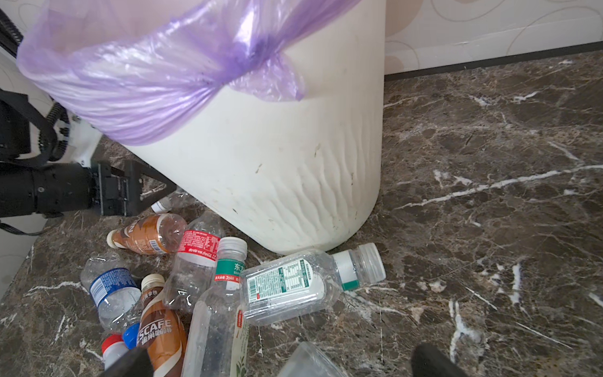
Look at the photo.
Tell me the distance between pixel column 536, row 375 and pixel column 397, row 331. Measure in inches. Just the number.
4.5

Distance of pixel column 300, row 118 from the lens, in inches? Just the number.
6.5

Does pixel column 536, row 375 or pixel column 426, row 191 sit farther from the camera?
pixel column 426, row 191

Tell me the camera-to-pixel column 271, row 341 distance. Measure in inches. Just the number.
12.6

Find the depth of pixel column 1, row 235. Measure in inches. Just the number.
21.7

